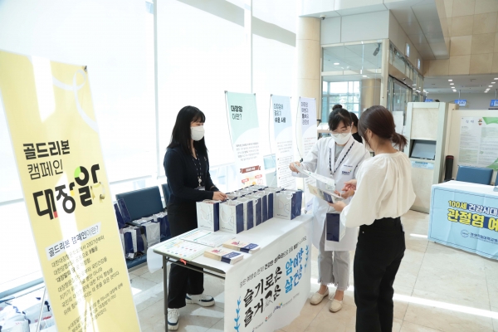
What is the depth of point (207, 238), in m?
2.240
